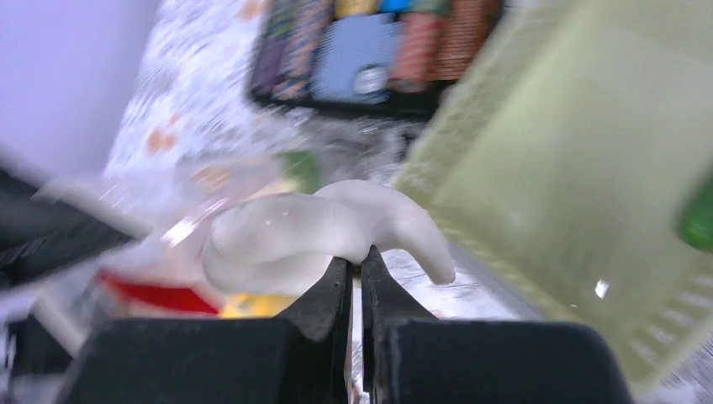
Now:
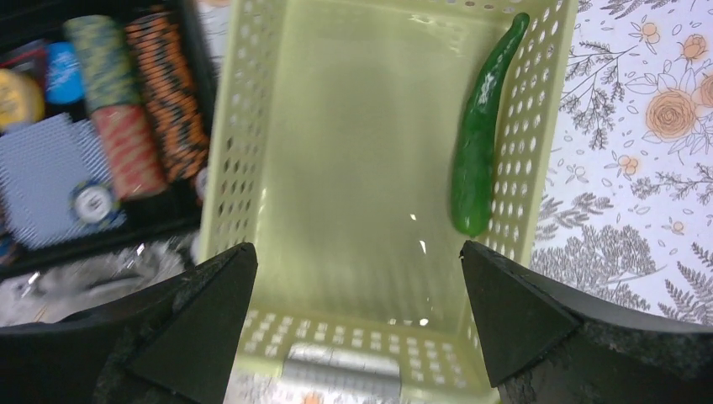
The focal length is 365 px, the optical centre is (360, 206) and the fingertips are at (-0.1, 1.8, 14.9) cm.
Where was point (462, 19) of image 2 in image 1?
out of view
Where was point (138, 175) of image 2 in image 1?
[411, 67]
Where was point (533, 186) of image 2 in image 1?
out of view
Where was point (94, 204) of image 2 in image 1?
[369, 80]
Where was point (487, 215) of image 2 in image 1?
out of view
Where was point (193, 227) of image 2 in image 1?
[429, 119]
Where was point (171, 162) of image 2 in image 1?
[437, 65]
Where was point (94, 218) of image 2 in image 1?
[364, 90]
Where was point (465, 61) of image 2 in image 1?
out of view
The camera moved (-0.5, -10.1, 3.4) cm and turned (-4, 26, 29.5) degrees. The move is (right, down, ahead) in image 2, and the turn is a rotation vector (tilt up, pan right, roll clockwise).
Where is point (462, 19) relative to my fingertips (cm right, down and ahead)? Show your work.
In image 1: out of view, so can't triangulate
Depth ~ 29.6 cm
Right of the camera ~ 8.4 cm
Down from the camera ~ -15.3 cm
Offset = (right, down, depth) - fingertips = (8.4, -15.3, 29.6) - (-0.1, 1.8, 14.9) = (8.5, -17.1, 14.7) cm
Between the fingers? no
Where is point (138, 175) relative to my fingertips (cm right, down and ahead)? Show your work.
In image 1: (411, 67)
Lens distortion: small
With the camera's turn undone = (411, 67) rotated by (4, -26, -29.5) degrees = (153, 61)
Parallax in y = 61 - 175 = -114 px
Pixels from centre = 61 - 206 = -145 px
Depth = (focal length * move down - pixels from centre * move ahead) / parallax = (365 * (-10.1) - (-145) * 3.4) / (-114) = (-3686.5 - (-493)) / (-114) = -3193.5 / (-114) = 28.0 cm
Right of the camera ~ -17.2 cm
Down from the camera ~ -2.4 cm
Offset = (right, down, depth) - fingertips = (-17.2, -2.4, 28.0) - (-0.1, 1.8, 14.9) = (-17.1, -4.2, 13.1) cm
Between the fingers? no
